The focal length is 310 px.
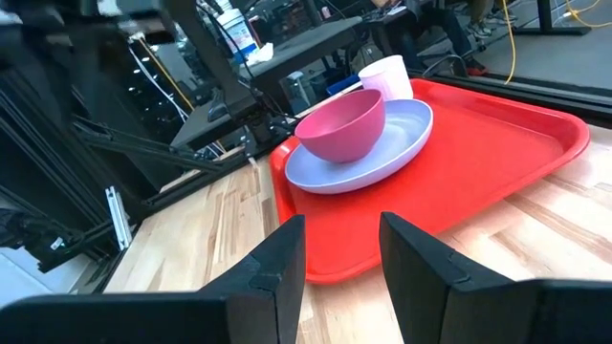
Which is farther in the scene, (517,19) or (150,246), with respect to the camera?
(517,19)

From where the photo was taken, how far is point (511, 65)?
8.635 ft

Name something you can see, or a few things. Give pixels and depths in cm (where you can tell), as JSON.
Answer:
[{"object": "lavender plate", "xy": [368, 152], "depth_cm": 47.6}, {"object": "pink bowl", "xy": [341, 124]}]

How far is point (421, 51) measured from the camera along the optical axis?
3.547m

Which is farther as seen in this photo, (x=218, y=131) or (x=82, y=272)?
(x=82, y=272)

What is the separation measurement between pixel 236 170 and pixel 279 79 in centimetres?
44.4

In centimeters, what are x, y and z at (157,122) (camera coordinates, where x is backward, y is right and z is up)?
(-343.3, -173.3, 55.1)

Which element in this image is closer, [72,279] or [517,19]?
[72,279]

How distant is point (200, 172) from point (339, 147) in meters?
0.472

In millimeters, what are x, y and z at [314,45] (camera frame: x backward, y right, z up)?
(-1033, 5, 424)

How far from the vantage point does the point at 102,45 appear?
285mm

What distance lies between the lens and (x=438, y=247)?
0.075 meters

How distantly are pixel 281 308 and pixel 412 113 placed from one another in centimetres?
49.5

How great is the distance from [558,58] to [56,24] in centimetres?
310.4

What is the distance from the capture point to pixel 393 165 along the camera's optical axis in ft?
1.324

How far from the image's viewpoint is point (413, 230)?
0.282 ft

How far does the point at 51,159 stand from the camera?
7.797 feet

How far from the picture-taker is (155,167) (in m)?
0.842
